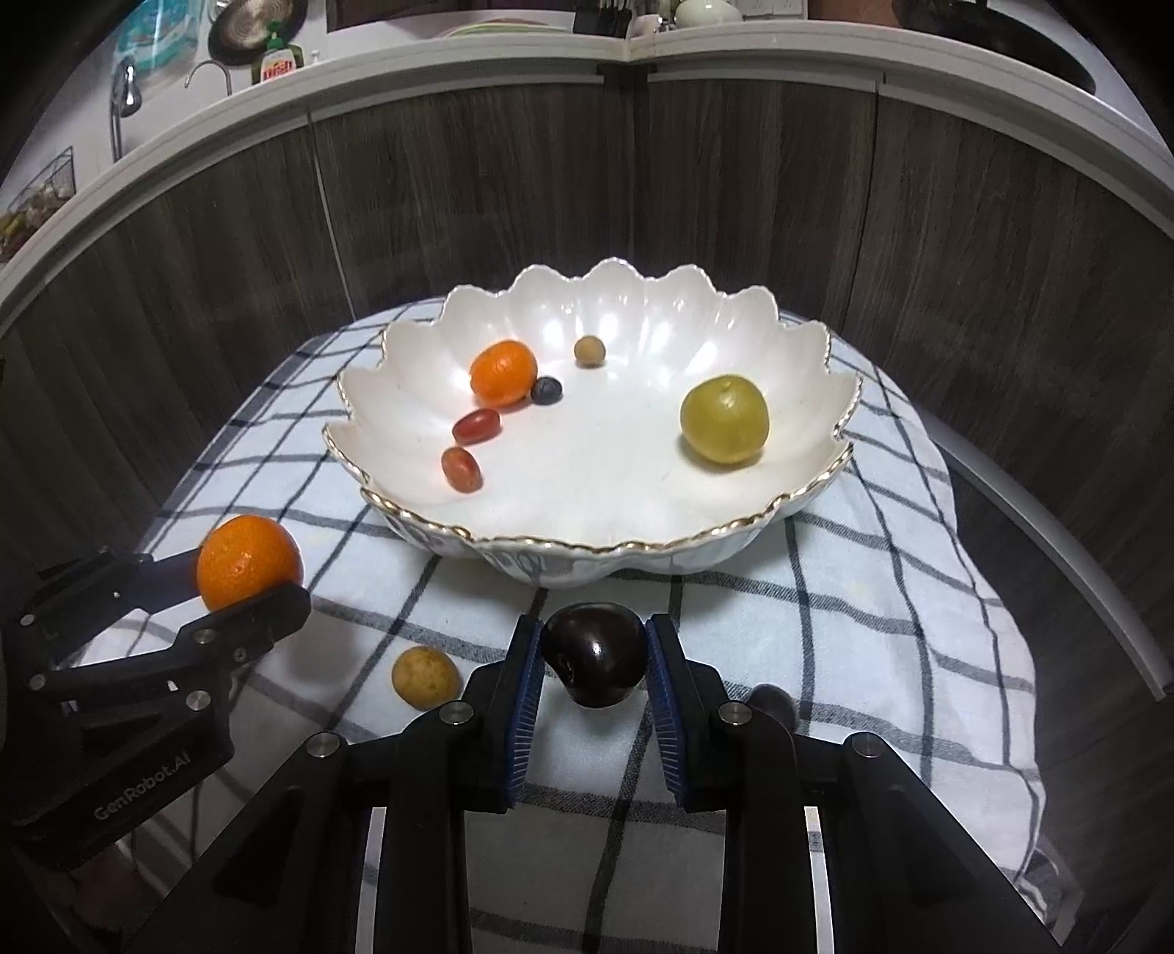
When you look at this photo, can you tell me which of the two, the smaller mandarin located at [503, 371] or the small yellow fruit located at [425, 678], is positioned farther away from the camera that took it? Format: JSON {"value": "smaller mandarin"}
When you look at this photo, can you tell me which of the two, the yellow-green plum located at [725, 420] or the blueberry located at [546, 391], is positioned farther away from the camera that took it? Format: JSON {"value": "blueberry"}
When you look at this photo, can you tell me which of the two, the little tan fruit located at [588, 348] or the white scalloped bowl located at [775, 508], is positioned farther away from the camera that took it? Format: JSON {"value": "little tan fruit"}
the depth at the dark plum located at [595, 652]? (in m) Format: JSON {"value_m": 0.106}
